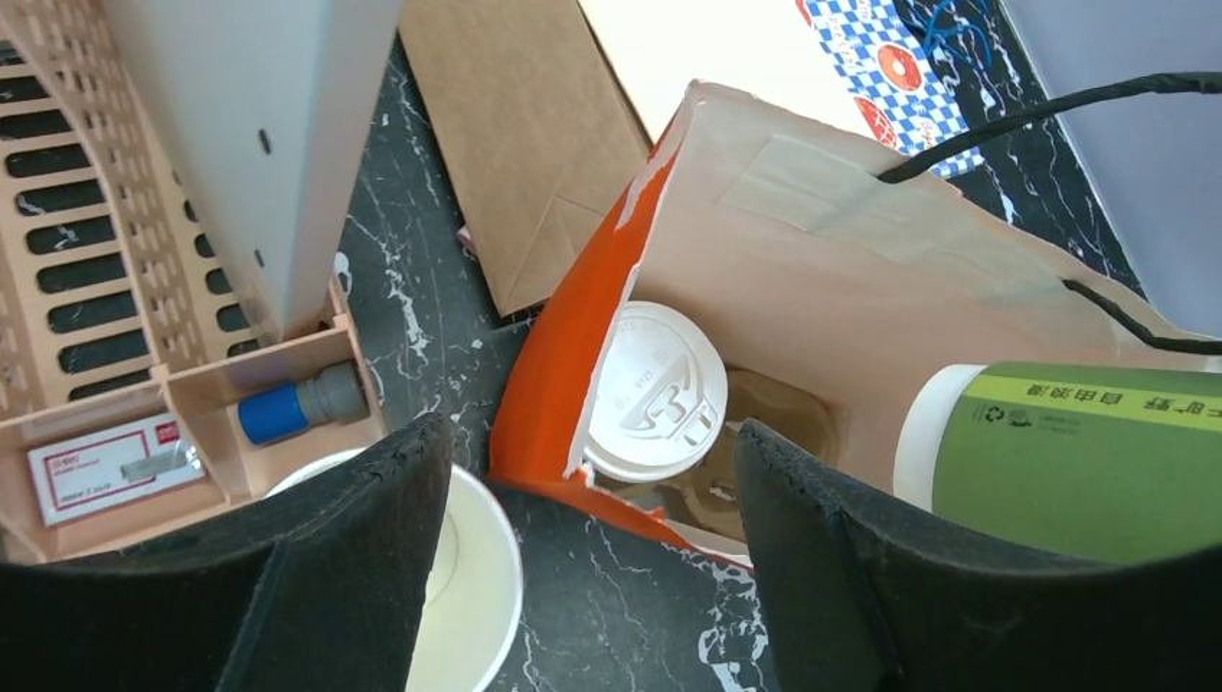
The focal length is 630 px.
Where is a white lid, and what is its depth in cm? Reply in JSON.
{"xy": [659, 395], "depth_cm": 30.5}
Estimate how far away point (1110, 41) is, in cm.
58.0
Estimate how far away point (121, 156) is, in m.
0.316
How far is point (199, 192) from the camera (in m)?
0.326
